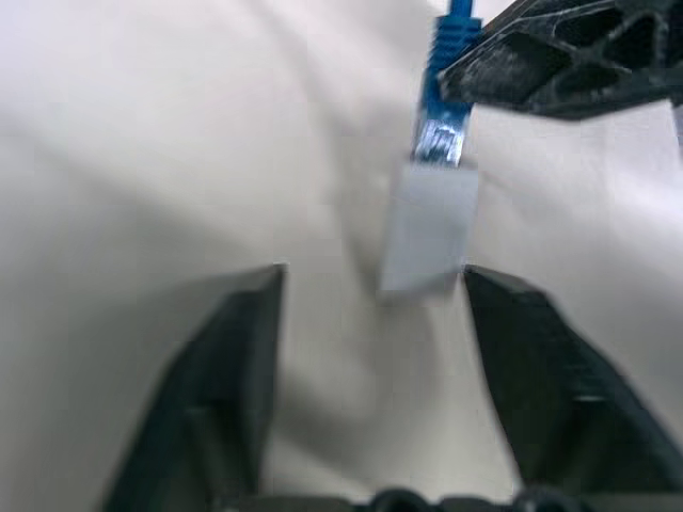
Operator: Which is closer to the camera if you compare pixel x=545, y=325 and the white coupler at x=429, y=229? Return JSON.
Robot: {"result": "pixel x=545, y=325"}
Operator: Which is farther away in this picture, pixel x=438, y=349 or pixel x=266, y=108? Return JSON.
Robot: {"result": "pixel x=266, y=108"}
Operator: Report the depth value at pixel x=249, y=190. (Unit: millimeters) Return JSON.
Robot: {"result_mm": 125}
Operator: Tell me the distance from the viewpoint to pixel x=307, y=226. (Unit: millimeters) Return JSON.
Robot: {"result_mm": 124}
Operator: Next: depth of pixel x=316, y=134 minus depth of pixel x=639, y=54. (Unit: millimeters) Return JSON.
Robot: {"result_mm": 66}
